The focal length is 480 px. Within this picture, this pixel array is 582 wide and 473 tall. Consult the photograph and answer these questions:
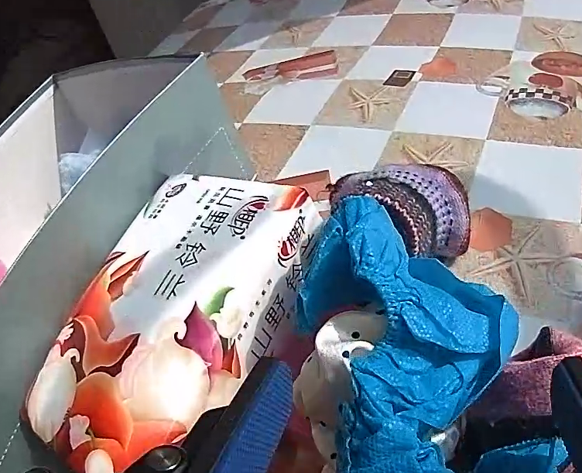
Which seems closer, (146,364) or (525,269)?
(146,364)

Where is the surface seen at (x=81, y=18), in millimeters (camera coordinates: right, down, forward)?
(-765, -718, 1419)

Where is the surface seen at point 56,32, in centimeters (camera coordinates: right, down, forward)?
(-81.0, -64.2, 134.0)

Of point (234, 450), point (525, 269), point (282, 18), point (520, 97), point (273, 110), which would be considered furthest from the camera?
point (282, 18)

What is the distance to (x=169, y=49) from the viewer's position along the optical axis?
567mm

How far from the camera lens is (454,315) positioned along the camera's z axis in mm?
133

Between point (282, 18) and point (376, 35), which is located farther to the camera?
point (282, 18)

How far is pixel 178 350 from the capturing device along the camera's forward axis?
0.173 metres

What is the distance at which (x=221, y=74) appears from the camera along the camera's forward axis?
467 millimetres

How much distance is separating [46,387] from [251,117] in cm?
27.0

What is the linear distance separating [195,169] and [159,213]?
0.187 ft

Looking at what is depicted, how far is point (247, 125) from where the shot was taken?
383mm

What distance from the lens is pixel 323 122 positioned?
13.85 inches

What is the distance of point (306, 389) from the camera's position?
150mm

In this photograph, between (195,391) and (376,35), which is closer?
(195,391)

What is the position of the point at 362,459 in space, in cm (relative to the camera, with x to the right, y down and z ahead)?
(1.5, 5.4, 10.7)

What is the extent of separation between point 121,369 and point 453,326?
0.125 metres

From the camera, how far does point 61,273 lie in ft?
0.701

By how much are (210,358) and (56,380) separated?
77 millimetres

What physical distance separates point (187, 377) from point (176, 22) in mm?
1353

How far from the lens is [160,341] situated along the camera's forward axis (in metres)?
0.177

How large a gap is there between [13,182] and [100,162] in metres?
0.205

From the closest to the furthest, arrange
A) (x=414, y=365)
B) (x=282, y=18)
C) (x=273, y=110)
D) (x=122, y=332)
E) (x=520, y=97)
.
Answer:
(x=414, y=365), (x=122, y=332), (x=520, y=97), (x=273, y=110), (x=282, y=18)
